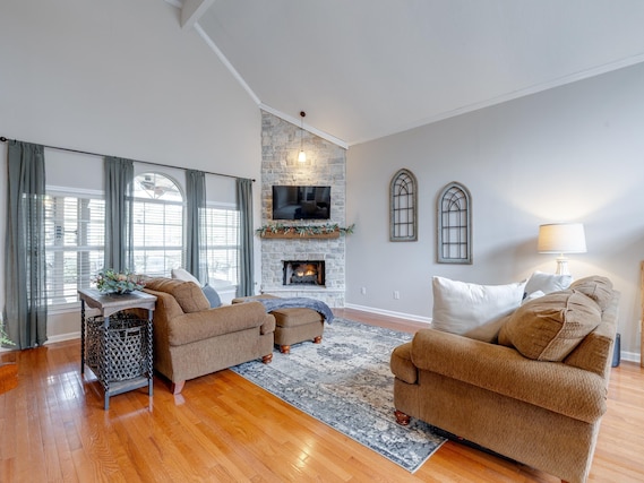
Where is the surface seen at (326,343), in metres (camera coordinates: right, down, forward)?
(0.05, 1.23, 3.94)

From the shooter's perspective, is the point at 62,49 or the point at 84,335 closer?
the point at 84,335

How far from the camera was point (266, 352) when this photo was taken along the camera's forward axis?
3258 millimetres

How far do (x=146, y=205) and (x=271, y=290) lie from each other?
2.57 metres

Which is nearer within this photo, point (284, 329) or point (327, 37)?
point (284, 329)

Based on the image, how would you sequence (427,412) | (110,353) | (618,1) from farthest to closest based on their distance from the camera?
(618,1) → (110,353) → (427,412)

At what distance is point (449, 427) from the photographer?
6.45 ft

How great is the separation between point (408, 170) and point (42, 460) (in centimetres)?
517

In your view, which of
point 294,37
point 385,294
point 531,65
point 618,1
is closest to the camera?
point 618,1

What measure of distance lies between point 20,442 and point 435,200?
16.5ft

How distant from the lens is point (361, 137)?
588 centimetres

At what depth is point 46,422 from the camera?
2.24 metres

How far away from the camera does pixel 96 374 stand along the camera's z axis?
2657 millimetres

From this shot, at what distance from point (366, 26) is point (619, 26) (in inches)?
98.8

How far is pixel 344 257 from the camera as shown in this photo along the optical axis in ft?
20.2

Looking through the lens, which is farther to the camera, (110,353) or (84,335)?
(84,335)

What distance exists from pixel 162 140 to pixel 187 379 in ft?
11.9

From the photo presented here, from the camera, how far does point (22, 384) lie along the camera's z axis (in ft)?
9.23

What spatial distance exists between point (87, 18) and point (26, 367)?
14.0 feet

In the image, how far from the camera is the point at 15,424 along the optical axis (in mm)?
2211

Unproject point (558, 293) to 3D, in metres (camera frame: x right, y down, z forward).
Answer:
(1.47, 0.33, 2.06)

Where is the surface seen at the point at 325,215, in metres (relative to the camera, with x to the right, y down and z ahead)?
(0.06, -0.48, 6.08)

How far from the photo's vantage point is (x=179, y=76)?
5058 mm
